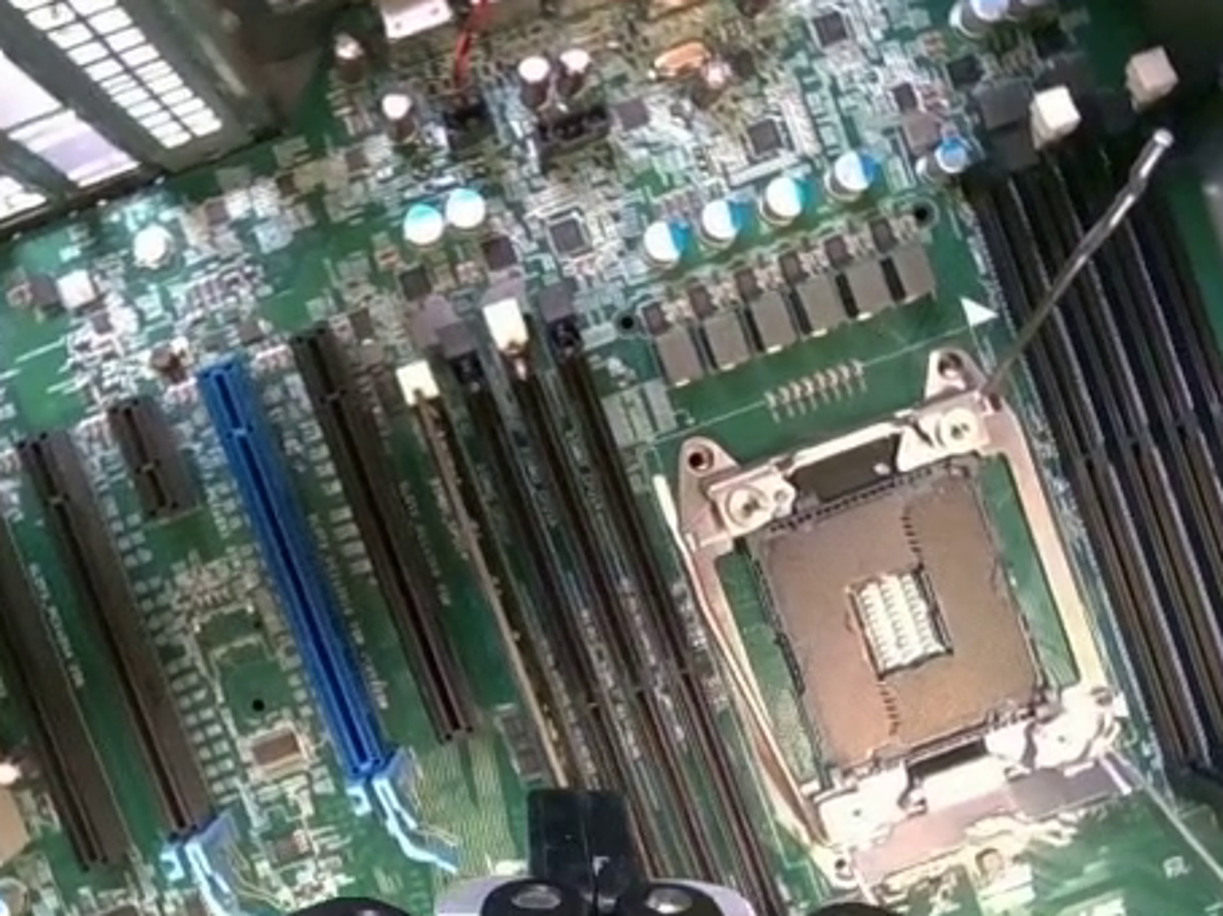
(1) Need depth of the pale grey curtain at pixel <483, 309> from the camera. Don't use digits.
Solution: not visible
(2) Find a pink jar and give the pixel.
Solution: not in the image
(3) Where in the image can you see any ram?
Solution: <488, 564>
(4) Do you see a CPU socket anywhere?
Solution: yes
